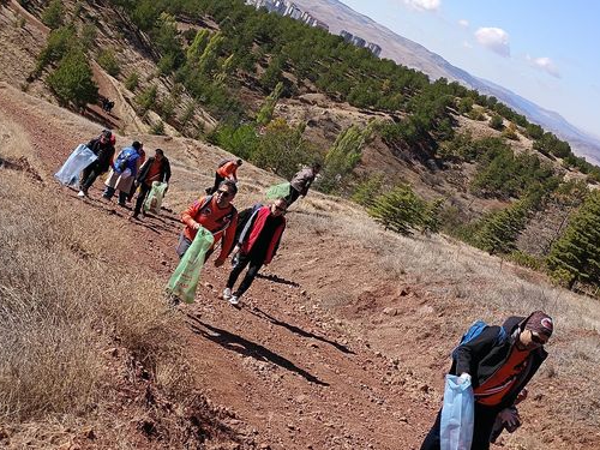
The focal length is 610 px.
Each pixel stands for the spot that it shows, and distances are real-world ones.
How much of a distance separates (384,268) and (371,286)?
2.30ft

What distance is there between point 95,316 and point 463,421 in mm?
2842

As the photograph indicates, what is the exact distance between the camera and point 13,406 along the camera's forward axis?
10.9ft

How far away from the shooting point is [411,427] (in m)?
7.32

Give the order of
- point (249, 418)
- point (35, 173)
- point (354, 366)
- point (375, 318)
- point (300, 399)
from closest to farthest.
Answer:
point (249, 418), point (300, 399), point (354, 366), point (375, 318), point (35, 173)

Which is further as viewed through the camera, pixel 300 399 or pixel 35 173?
pixel 35 173

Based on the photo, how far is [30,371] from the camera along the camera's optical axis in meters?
3.50

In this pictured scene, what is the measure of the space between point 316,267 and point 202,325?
6834 millimetres

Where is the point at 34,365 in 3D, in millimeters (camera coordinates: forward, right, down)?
(3540, -1578, 834)

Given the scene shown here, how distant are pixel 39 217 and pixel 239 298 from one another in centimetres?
300

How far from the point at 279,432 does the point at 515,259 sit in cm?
4156

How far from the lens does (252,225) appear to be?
26.3 feet

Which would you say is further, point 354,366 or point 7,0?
point 7,0

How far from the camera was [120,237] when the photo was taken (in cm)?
888

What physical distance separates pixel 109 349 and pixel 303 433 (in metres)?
2.06

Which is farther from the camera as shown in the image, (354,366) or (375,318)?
(375,318)

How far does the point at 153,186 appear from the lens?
1323cm

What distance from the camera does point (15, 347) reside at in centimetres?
363

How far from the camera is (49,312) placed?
176 inches

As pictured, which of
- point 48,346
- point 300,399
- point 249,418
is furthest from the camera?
point 300,399

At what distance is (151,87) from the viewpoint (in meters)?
69.5

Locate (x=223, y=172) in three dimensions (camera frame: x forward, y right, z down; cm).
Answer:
(1199, -151, -105)

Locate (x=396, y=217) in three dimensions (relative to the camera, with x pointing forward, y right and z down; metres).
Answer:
(34.23, 5.37, -0.40)
